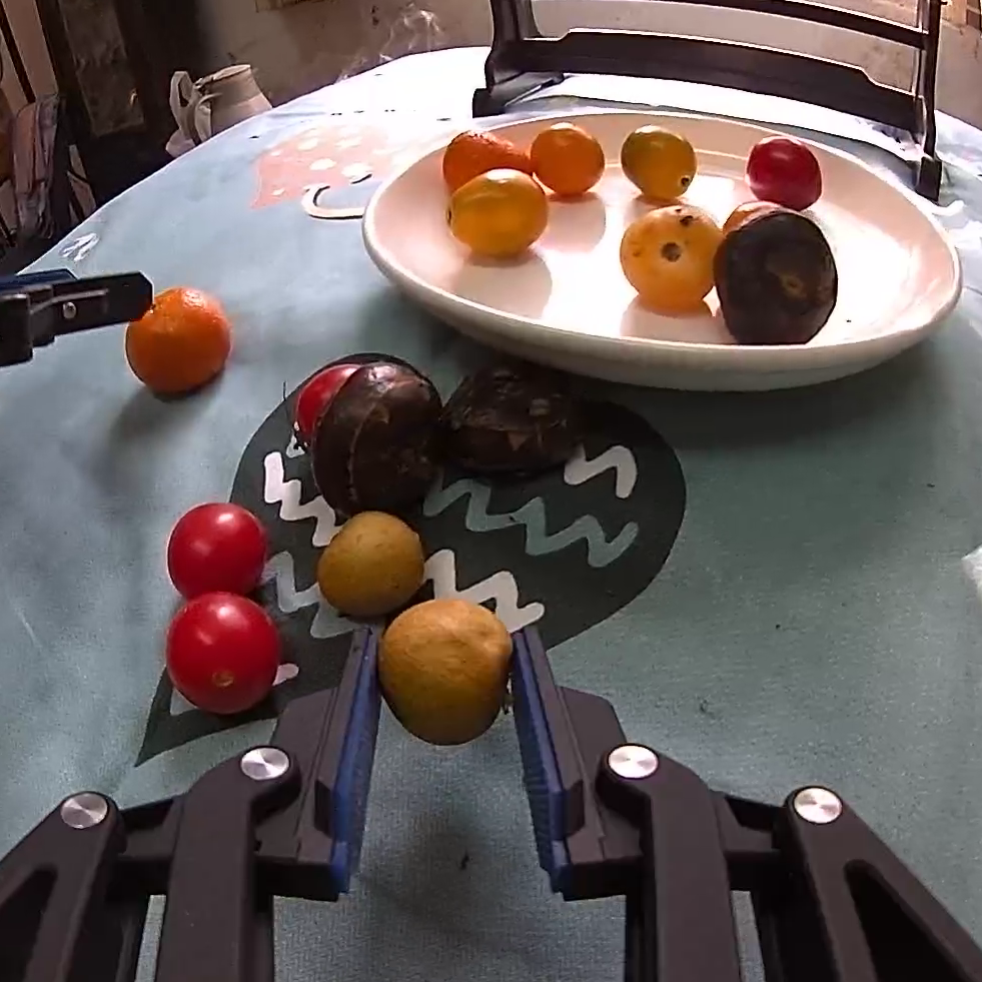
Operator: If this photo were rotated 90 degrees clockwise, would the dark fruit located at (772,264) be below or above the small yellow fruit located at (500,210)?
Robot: Below.
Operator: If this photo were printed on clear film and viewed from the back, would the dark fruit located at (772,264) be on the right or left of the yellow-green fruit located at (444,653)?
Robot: Left.
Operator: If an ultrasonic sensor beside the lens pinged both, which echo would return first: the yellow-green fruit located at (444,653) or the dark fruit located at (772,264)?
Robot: The yellow-green fruit.
